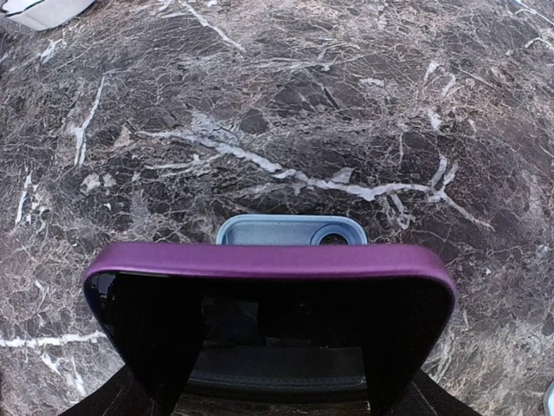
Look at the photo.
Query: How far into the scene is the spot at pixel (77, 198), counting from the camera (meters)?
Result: It's 0.167 m away.
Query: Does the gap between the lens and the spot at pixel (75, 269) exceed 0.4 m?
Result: No
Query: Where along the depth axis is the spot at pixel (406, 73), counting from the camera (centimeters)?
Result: Estimated at 17.0 cm.
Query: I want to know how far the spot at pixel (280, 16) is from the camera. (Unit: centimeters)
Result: The depth is 18.3 cm.
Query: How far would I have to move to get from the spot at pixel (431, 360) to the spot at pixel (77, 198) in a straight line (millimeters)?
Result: I'd say 240 mm.
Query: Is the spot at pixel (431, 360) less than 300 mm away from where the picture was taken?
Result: Yes
